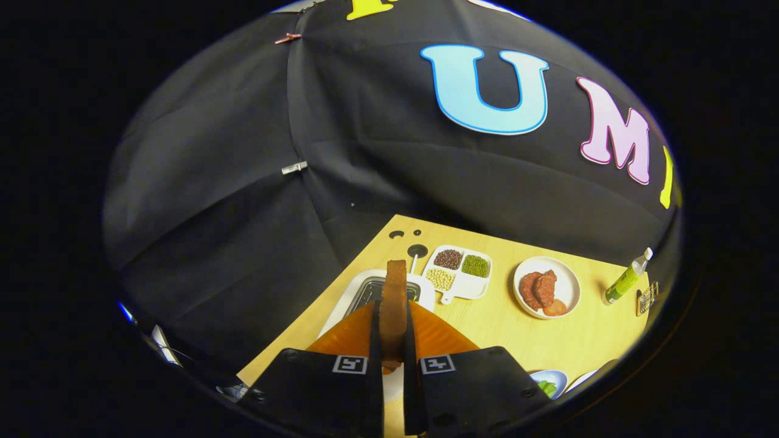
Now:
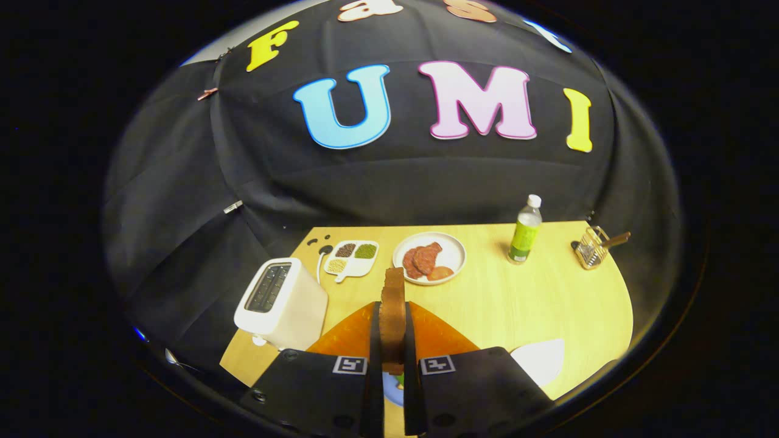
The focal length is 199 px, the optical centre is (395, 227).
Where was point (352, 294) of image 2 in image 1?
[458, 321]
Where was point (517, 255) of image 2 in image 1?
[613, 298]
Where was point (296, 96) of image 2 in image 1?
[424, 53]
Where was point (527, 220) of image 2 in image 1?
[636, 268]
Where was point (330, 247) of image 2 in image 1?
[423, 248]
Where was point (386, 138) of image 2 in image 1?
[532, 136]
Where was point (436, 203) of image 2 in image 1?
[553, 223]
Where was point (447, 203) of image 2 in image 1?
[562, 226]
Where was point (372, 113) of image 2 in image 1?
[526, 102]
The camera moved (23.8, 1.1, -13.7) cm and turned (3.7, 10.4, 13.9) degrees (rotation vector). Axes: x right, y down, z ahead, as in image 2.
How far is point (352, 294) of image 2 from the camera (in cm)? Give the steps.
In image 1: (458, 321)
Lens distortion: too large to triangulate
Depth ≈ 49.4 cm
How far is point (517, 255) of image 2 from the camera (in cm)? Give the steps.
In image 1: (613, 298)
Lens distortion: too large to triangulate
Depth ≈ 45.4 cm
